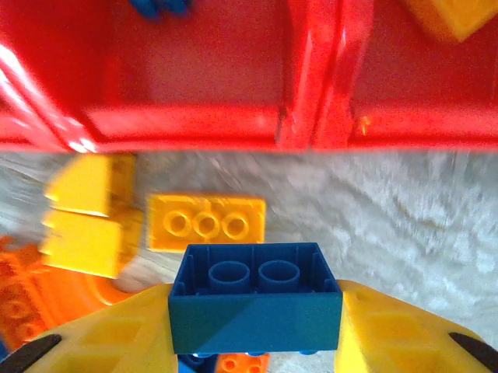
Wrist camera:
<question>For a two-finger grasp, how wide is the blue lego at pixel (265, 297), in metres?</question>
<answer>0.031 metres</answer>
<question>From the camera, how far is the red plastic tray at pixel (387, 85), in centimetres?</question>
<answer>17.3 centimetres</answer>
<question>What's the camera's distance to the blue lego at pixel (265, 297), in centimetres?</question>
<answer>7.8 centimetres</answer>
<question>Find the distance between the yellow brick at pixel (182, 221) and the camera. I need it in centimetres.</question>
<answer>16.9 centimetres</answer>
